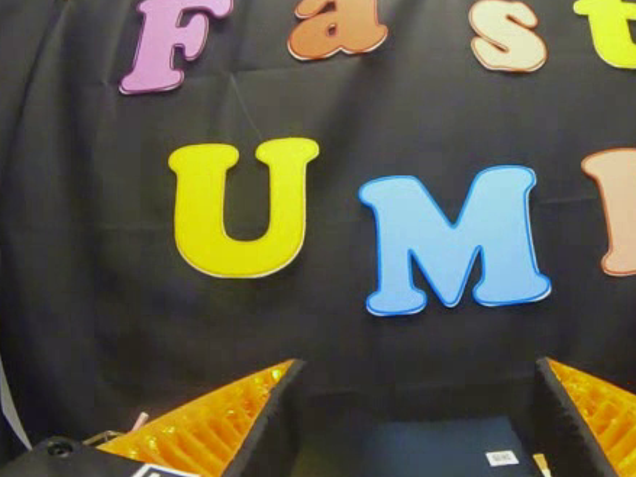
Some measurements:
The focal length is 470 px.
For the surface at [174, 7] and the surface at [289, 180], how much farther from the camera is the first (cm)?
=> 17.6 cm.
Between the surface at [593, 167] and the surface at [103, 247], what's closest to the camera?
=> The surface at [593, 167].
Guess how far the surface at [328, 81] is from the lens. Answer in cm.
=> 99.3 cm.
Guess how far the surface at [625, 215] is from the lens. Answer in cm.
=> 82.2 cm.
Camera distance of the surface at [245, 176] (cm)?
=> 97.2 cm.
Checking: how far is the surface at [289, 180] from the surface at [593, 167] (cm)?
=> 63.4 cm.
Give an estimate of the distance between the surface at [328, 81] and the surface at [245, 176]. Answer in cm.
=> 29.8 cm.
